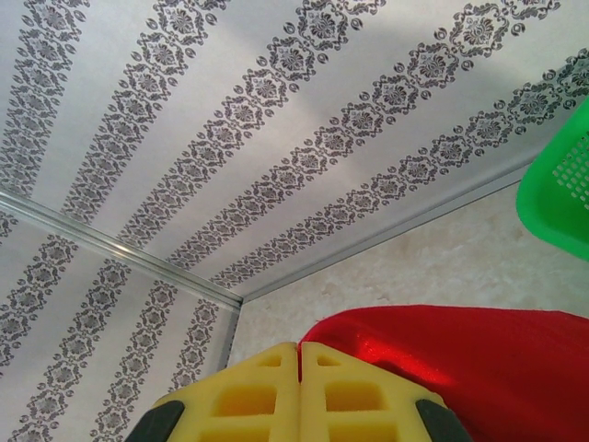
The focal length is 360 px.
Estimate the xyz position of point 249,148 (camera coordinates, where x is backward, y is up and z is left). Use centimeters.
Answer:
(-60.9, 12.8, 7.5)

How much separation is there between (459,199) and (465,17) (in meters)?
0.28

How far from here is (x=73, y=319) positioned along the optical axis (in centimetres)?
81.3

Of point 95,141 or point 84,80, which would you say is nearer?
point 84,80

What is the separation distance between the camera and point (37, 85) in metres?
0.57

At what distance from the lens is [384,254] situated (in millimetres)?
660

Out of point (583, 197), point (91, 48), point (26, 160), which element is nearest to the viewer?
point (583, 197)

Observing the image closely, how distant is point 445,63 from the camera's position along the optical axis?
444 mm

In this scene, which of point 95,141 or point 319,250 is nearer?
point 95,141

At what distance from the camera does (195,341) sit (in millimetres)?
976

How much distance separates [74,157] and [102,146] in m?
0.08

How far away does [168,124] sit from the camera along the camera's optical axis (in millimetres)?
593

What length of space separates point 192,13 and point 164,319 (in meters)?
0.75

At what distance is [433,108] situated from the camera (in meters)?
0.49

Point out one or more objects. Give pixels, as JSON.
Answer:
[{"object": "red cloth", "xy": [460, 359]}]

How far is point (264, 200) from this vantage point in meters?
0.71

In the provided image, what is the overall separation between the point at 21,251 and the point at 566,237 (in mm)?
979

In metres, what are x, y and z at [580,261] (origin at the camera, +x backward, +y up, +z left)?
(-0.401, -0.041, -0.320)
